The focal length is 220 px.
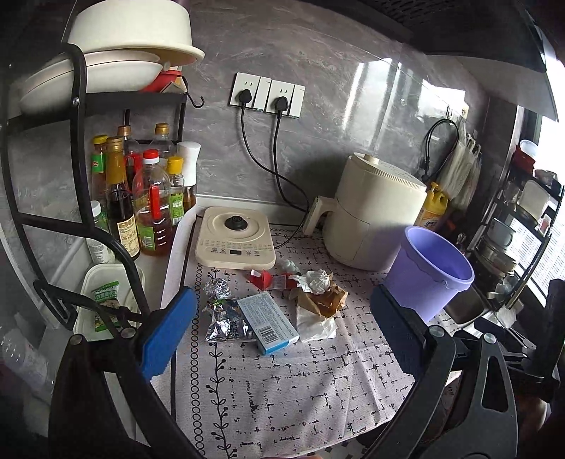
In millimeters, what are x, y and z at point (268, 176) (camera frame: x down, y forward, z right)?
(-138, 591, -36)

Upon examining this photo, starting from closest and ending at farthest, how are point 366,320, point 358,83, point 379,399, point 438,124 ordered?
point 379,399
point 366,320
point 358,83
point 438,124

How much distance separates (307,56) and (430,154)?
55.5cm

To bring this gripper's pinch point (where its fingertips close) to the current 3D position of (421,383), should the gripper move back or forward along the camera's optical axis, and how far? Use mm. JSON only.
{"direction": "back", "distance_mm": 87}

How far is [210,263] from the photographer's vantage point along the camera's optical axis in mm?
411

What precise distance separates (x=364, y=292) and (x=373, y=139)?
1.445 ft

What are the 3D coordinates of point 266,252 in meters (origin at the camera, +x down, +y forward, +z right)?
(0.056, 0.469, -0.033)

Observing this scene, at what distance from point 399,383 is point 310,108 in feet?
2.120

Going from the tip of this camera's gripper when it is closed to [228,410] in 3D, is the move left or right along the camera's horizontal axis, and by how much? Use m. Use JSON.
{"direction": "left", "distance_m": 0.070}

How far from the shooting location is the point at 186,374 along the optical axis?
232 mm

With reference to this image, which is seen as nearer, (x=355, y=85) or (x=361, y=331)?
(x=361, y=331)

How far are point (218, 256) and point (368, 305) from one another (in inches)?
13.35

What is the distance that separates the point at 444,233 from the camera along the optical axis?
77.4 cm

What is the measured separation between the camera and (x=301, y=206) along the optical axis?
0.658 m

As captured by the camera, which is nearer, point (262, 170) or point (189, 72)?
point (189, 72)

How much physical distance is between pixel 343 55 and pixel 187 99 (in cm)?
41.9

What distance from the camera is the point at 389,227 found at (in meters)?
0.456

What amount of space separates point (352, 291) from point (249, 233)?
0.277 metres

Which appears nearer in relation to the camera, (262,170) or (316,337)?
(316,337)

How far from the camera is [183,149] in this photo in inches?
16.95

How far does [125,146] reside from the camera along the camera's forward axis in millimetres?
356

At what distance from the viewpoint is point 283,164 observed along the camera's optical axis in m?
0.579

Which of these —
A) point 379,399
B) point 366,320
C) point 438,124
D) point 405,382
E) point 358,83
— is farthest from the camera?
point 438,124

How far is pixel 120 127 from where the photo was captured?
13.13 inches

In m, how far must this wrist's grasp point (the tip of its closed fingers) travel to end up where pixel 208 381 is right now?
0.233

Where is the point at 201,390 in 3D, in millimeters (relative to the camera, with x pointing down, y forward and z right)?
(223, 218, -109)

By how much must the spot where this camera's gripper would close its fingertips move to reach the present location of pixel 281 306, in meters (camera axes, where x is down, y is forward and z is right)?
(0.115, 0.258, 0.001)
